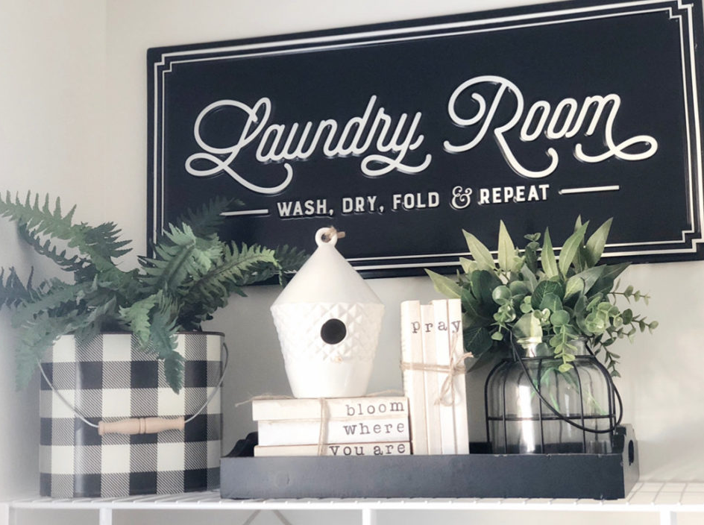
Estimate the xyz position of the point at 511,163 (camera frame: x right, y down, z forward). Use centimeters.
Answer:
(26, -16, 148)

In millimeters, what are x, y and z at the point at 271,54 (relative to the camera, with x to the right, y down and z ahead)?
(-144, -370, 1610)

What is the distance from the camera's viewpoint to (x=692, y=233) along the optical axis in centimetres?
138

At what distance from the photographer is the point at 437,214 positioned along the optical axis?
1502 millimetres

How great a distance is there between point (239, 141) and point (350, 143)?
205mm

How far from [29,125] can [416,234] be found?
0.65 m

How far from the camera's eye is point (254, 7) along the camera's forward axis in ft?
5.42

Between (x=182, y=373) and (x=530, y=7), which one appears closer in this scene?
(x=182, y=373)

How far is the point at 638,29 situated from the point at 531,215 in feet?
1.13

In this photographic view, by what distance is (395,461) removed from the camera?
116 centimetres

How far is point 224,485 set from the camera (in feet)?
3.93

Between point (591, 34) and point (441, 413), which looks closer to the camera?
point (441, 413)

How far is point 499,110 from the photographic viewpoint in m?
1.50

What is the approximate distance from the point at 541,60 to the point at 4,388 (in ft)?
3.25

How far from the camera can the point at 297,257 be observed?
1.45m

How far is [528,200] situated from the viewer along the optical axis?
1.46 metres

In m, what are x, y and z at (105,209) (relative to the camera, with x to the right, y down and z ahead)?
(-0.45, -0.10, 1.65)

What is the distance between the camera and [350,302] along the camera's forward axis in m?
1.25

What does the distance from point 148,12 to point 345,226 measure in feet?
1.88

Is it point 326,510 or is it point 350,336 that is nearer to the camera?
point 350,336

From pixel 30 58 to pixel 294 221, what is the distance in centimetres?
51
